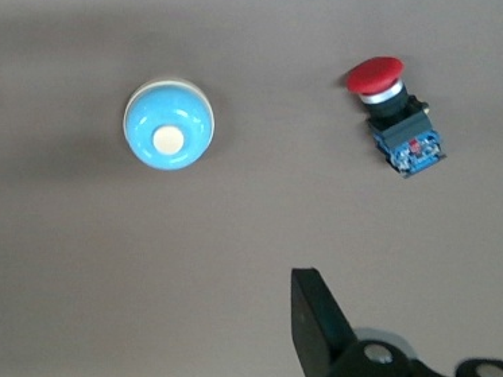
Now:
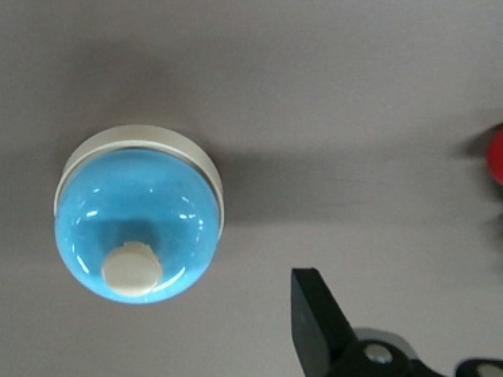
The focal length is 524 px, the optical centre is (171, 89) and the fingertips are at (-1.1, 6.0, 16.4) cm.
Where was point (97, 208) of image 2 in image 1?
[147, 115]
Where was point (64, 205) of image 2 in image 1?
[129, 117]
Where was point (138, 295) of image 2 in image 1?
[170, 155]
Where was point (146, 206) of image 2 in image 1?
[173, 113]
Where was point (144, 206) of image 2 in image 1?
[172, 113]
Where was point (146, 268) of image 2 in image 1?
[175, 138]
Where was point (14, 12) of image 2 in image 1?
[103, 21]
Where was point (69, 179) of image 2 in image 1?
[132, 104]
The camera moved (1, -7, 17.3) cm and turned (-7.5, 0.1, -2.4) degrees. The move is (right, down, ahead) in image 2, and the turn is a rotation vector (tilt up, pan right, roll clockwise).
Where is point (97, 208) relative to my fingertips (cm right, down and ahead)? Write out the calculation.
Same point in image 1: (147, 115)
Lens distortion: small
With the camera's turn undone = (147, 115) rotated by (7.5, -0.1, 2.4) degrees = (146, 45)
Parallax in y = 45 - 208 = -163 px
Pixels from centre = 45 - 89 = -44 px
Depth = (focal length · move down - pixels from centre · move ahead) / parallax = (524 · (-7) - (-44) · 17.3) / (-163) = (-3668 - (-761.2)) / (-163) = -2906.8 / (-163) = 17.8 cm
Right of the camera = (x - centre x) · depth / focal length = (97 - 171) · 17.8 / 524 = -2.5 cm
Down from the camera = (y - centre y) · depth / focal length = (208 - 89) · 17.8 / 524 = 4.0 cm
From the fingertips = (right, down, depth) - fingertips = (-2.5, 4.0, 17.8) - (-1.1, 6.0, 16.4) = (-1.4, -2.0, 1.4) cm
Between the fingers? no
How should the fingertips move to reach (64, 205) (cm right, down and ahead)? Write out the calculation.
Same point in image 1: (129, 117)
Lens distortion: small
With the camera's turn undone = (129, 117) rotated by (7.5, -0.1, 2.4) degrees = (128, 47)
Parallax in y = 47 - 205 = -158 px
Pixels from centre = 47 - 89 = -42 px
Depth = (focal length · move down - pixels from centre · move ahead) / parallax = (524 · (-7) - (-42) · 17.3) / (-158) = (-3668 - (-726.6)) / (-158) = -2941.4 / (-158) = 18.6 cm
Right of the camera = (x - centre x) · depth / focal length = (64 - 171) · 18.6 / 524 = -3.8 cm
Down from the camera = (y - centre y) · depth / focal length = (205 - 89) · 18.6 / 524 = 4.1 cm
From the fingertips = (right, down, depth) - fingertips = (-3.8, 4.1, 18.6) - (-1.1, 6.0, 16.4) = (-2.7, -1.9, 2.2) cm
Between the fingers? no
